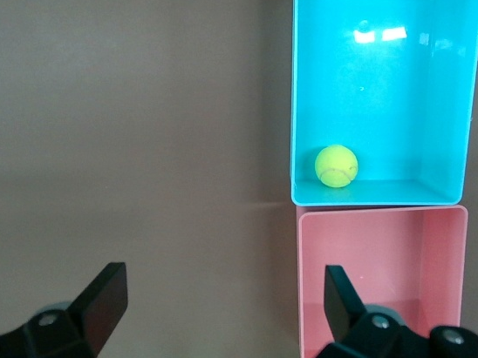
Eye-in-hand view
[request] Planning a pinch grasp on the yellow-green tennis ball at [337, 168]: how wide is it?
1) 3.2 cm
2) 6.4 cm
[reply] 2) 6.4 cm
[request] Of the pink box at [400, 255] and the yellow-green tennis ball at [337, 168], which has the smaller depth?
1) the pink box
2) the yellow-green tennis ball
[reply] 2) the yellow-green tennis ball
